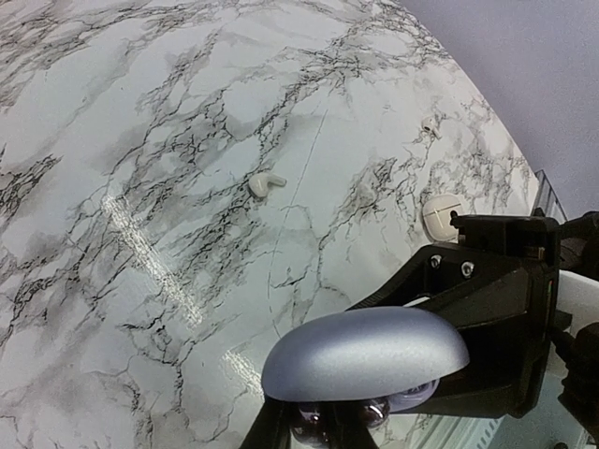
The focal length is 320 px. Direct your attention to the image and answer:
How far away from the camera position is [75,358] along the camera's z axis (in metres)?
0.160

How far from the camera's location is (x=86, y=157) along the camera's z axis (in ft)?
0.635

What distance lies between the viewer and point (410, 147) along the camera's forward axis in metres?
0.328

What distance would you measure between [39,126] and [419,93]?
41.7cm

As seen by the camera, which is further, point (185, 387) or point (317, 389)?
point (185, 387)

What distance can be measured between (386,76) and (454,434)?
1.375ft

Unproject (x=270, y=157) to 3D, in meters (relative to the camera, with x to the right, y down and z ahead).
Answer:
(-0.029, -0.060, 0.255)

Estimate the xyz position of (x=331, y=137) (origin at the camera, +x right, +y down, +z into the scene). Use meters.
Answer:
(0.025, -0.087, 0.286)

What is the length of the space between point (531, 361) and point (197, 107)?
0.282 m

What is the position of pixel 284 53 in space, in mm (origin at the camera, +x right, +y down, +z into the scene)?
(-22, -184, 292)

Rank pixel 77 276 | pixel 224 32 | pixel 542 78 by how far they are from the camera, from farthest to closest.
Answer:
pixel 542 78, pixel 224 32, pixel 77 276

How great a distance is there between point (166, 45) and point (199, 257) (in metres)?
0.203

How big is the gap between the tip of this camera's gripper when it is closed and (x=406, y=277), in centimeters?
7.4

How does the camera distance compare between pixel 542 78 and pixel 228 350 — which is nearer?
pixel 228 350

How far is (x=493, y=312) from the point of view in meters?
0.101

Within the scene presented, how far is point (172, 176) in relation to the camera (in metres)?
0.218

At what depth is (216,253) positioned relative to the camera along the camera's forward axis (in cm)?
21.8

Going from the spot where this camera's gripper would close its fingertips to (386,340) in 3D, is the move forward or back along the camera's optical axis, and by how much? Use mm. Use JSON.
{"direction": "back", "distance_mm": 18}

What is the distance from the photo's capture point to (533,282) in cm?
10.3

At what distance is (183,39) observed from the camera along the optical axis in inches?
9.86

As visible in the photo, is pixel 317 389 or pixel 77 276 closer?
pixel 317 389

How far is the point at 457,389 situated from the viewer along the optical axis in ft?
0.349

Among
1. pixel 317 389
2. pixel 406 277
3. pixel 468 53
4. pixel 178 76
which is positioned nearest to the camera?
pixel 317 389

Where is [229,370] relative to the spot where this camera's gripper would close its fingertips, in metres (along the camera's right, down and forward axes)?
(-0.053, 0.044, 0.107)

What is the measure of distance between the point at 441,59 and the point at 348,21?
0.575 ft

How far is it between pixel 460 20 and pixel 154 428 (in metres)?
0.681

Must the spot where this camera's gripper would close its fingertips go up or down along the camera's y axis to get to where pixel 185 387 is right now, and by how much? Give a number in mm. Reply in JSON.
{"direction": "down", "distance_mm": 53}
